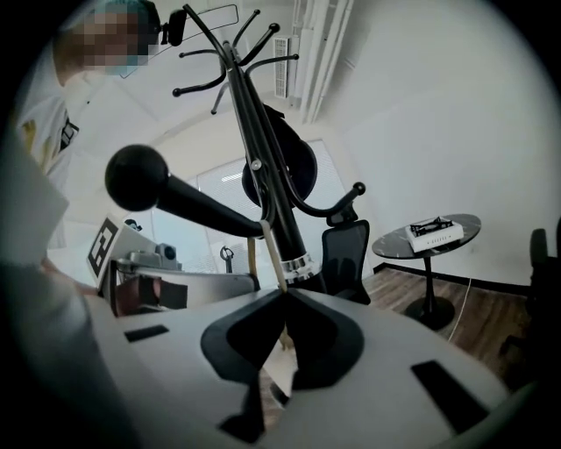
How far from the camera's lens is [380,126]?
1139mm

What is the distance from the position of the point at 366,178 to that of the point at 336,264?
144.6cm

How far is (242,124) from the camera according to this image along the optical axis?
15.1 centimetres

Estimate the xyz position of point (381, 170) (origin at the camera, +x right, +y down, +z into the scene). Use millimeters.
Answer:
(1249, -666, 1398)

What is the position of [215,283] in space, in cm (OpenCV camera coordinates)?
(-5.0, 4.5, 8.6)

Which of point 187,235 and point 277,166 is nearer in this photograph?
point 277,166

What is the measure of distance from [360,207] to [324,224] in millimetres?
620

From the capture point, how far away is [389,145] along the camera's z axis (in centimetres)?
113.9

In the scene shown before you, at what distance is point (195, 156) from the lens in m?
1.898

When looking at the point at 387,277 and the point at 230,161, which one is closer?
the point at 387,277

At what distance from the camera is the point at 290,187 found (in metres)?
0.161

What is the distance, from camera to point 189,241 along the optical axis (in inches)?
70.69

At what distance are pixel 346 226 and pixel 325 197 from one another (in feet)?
3.179

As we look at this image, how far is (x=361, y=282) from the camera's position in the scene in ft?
2.464

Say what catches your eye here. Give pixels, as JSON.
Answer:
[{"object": "umbrella", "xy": [270, 255]}]

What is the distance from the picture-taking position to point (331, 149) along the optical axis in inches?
77.14

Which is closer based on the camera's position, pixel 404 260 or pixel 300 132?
pixel 404 260

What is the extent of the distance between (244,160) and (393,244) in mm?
2104
